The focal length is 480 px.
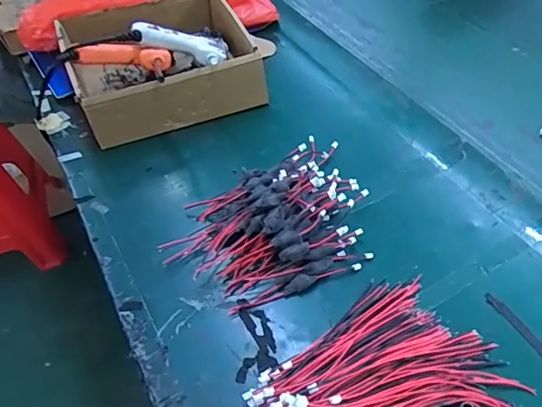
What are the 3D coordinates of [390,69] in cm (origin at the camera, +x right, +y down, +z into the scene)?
(16.4, -18.5, 65.0)

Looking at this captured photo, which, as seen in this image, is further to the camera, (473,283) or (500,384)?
(473,283)

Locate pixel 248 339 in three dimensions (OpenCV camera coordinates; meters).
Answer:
(-0.018, 0.111, 0.401)

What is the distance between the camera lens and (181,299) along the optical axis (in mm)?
430

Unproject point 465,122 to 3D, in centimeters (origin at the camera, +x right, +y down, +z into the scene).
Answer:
(22.7, -9.5, 54.8)

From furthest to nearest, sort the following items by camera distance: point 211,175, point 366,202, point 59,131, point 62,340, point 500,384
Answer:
point 62,340 > point 59,131 > point 211,175 > point 366,202 > point 500,384

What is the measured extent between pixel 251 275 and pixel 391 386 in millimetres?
151

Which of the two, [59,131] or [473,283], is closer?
[473,283]

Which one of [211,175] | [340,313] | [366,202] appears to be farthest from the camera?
[211,175]

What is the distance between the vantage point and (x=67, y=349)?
1.28m

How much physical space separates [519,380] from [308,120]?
0.34m

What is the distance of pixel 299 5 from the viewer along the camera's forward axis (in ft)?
2.56

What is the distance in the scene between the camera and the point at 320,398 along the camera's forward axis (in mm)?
341

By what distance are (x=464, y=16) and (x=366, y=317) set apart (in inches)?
21.55

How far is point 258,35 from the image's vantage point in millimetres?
723

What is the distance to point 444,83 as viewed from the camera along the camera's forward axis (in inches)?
24.21

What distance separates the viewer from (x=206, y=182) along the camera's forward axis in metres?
0.52

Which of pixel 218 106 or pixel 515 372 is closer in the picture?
pixel 515 372

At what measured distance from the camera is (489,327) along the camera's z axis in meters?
0.39

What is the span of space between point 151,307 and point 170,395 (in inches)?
3.27

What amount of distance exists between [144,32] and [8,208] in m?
0.85

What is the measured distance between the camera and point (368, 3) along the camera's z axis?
74.5 cm

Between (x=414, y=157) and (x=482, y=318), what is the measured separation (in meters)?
0.20
